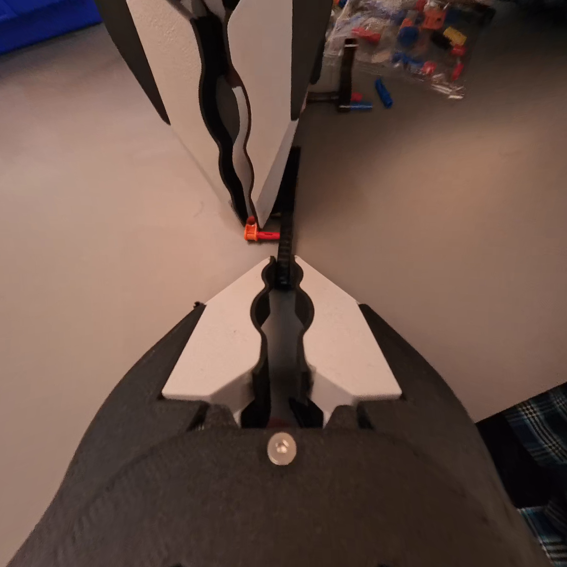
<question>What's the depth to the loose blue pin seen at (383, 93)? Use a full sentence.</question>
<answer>Seen from the camera, the loose blue pin seen at (383, 93) lies at a depth of 6.8 inches.</answer>
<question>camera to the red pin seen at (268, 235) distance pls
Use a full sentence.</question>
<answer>The estimated depth of the red pin seen at (268, 235) from the camera is 6.0 inches.</answer>
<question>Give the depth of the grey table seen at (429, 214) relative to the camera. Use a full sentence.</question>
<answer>The camera is separated from the grey table seen at (429, 214) by 6.0 inches.</answer>
